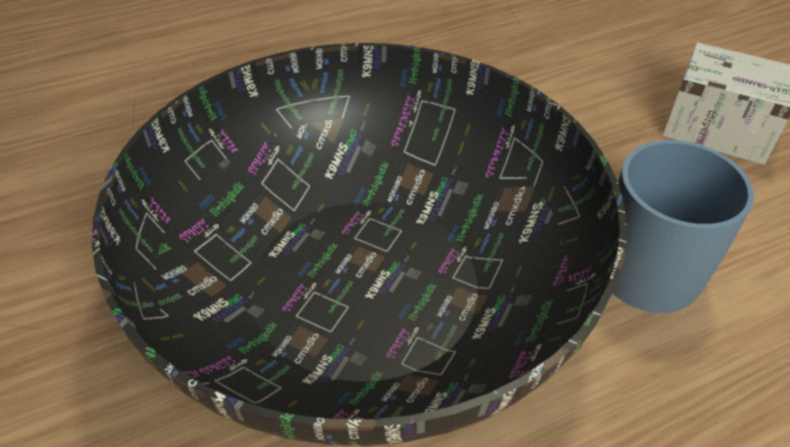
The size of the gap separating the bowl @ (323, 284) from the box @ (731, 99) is 11 cm.
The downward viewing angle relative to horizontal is 47 deg.
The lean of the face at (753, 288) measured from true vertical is 90 deg.
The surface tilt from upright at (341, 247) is 90 deg.
